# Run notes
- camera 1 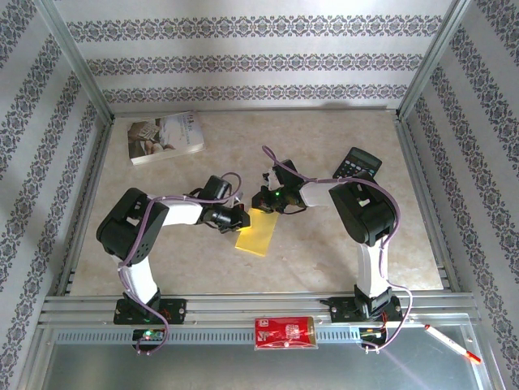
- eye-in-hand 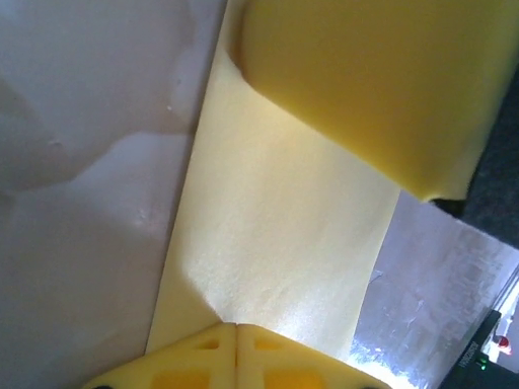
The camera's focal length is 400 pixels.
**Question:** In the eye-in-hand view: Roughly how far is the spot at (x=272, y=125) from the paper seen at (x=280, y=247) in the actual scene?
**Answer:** The distance of the spot at (x=272, y=125) from the paper seen at (x=280, y=247) is about 3.1 centimeters.

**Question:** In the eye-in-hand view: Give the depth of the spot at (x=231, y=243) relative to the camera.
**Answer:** The camera sees the spot at (x=231, y=243) at a depth of 8.4 centimeters.

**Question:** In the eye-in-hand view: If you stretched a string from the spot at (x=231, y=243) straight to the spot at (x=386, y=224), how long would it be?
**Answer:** The spot at (x=386, y=224) lies at a distance from the spot at (x=231, y=243) of about 8.0 centimeters.

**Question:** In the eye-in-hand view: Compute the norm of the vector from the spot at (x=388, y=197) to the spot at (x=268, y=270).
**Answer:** The real-world distance between the spot at (x=388, y=197) and the spot at (x=268, y=270) is approximately 6.2 centimeters.

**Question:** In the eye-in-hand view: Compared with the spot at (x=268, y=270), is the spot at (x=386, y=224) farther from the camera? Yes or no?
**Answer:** yes

